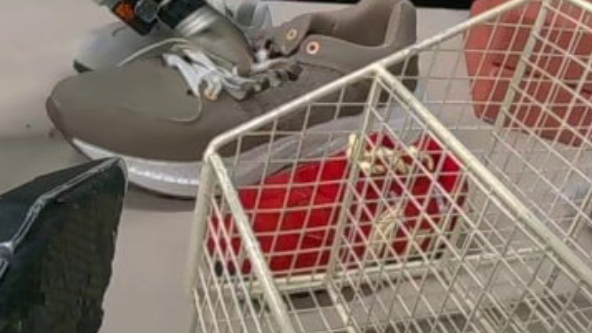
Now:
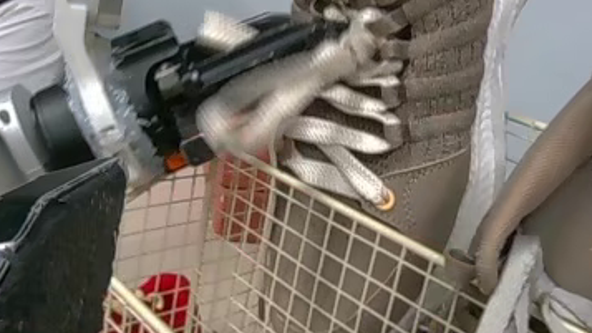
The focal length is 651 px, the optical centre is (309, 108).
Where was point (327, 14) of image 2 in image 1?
moved
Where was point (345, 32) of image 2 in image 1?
moved
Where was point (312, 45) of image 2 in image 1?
moved
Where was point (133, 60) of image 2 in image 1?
moved
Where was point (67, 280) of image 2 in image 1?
on the gripper
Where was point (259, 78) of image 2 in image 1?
moved
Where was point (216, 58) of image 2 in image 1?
moved
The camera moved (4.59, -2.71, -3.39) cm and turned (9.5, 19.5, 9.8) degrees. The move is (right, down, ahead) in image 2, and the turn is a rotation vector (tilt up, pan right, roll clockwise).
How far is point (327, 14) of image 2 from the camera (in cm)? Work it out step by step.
In image 1: it moved, so can't triangulate
Depth ≈ 24.6 cm
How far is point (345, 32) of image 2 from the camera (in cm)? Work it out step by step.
In image 1: it moved, so can't triangulate
Depth ≈ 23.7 cm
